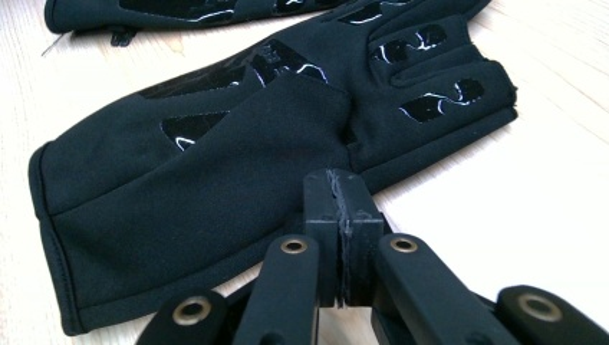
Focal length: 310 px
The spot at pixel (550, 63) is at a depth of 0.13 m.
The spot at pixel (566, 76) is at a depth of 0.13 m.
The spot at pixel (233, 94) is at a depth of 0.12 m.
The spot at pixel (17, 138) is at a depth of 0.15 m.
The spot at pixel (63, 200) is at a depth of 0.10 m.
